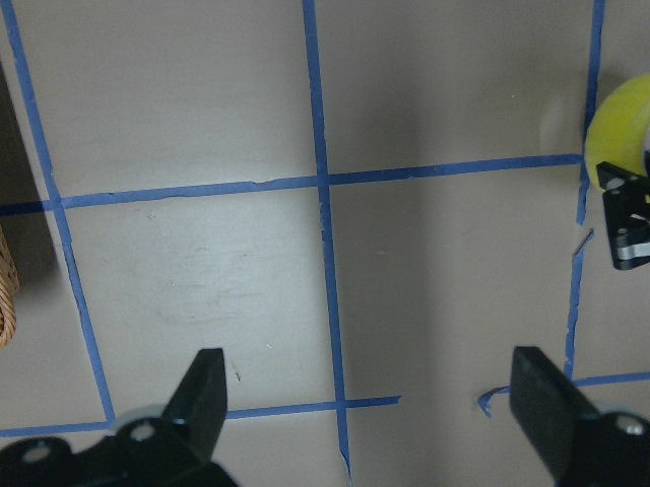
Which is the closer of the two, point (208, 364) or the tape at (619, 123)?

The closer one is point (208, 364).

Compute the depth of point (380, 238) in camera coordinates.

That's 43.6 cm.

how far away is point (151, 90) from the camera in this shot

I'd estimate 39.9 cm.

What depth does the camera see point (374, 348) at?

Looks like 46.1 cm.

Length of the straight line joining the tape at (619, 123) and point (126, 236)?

My estimate is 42.2 cm.

